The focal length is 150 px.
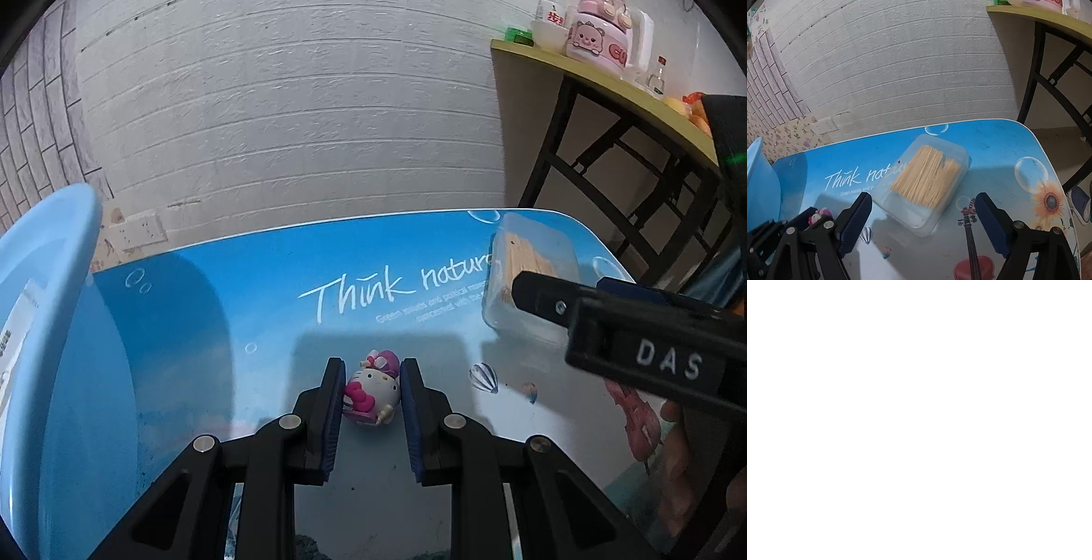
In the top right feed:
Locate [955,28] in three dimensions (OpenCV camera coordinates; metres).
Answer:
(0.125, -0.404, 0.418)

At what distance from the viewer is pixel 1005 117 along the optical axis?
0.708 meters

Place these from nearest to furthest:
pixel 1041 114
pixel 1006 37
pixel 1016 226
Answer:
pixel 1016 226 < pixel 1006 37 < pixel 1041 114

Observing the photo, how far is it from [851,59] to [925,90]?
0.339 m

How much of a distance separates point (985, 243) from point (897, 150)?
0.501 feet

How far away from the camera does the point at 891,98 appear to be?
2.123 feet

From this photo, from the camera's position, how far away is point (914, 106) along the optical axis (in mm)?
682

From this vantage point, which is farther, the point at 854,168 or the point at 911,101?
the point at 911,101

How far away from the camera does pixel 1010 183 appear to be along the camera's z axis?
0.135 m

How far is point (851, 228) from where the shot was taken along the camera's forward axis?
0.068 m

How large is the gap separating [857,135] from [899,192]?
754 mm

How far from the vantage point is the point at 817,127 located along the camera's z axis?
2.478 ft

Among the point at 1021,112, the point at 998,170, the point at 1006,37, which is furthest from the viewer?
the point at 1021,112

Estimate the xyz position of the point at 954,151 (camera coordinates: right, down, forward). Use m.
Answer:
(0.038, 0.012, 0.159)

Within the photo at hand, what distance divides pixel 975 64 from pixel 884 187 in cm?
57.2

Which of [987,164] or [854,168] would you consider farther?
[854,168]

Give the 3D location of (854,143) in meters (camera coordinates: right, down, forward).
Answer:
(-0.106, 0.004, 0.226)

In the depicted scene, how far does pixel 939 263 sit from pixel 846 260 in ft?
0.311

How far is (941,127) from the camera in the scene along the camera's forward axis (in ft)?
0.705

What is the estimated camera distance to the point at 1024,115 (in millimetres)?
554

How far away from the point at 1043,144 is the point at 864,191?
1080mm

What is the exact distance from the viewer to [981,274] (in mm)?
80
